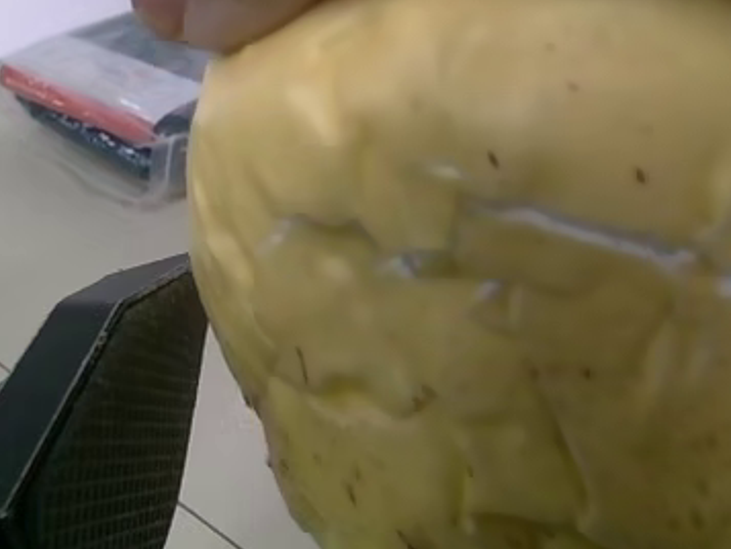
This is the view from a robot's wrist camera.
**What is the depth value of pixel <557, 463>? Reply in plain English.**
In camera coordinates, pixel <557, 463> has a depth of 2.3in.

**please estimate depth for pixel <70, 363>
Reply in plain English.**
Pixel <70, 363> lies at roughly 2.7in from the camera.

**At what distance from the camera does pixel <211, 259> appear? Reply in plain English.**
The range from the camera to pixel <211, 259> is 2.8in.

